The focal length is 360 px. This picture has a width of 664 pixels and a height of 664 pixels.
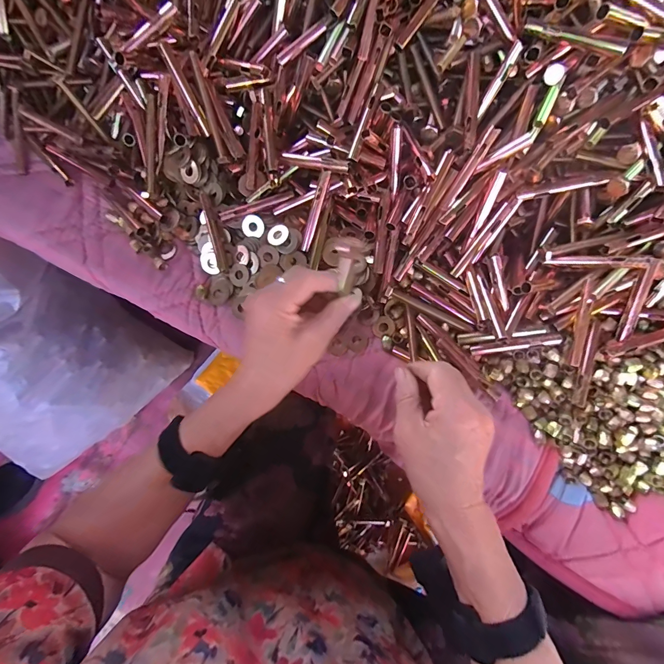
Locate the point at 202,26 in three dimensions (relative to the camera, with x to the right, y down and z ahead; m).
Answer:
(-0.136, -0.320, 0.378)

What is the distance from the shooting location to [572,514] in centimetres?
36.2

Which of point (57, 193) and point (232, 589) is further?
point (57, 193)

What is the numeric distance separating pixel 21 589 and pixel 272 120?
0.429 metres

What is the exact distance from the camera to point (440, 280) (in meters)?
0.385

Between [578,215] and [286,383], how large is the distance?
1.102ft

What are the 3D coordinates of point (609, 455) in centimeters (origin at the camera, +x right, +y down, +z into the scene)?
(27.6, 12.2, 36.0)

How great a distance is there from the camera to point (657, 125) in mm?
320

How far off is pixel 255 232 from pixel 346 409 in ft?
0.721

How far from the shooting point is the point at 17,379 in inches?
22.48

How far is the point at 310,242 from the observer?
1.269ft

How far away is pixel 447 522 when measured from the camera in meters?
0.267

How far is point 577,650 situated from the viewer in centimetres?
34.2

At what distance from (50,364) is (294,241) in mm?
505

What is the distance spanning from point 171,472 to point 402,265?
28.6cm

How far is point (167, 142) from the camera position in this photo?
1.283 ft

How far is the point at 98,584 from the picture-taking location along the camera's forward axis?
0.274 m

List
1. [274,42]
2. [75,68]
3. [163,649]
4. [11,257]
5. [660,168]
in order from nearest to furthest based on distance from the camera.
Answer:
1. [163,649]
2. [660,168]
3. [274,42]
4. [75,68]
5. [11,257]

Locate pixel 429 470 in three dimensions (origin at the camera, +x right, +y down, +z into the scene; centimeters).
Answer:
(7.3, 10.4, 27.2)

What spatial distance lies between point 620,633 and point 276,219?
1.730ft

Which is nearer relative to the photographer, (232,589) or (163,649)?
(163,649)

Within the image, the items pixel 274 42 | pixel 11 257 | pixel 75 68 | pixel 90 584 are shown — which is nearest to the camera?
pixel 90 584

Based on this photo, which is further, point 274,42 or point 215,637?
point 274,42
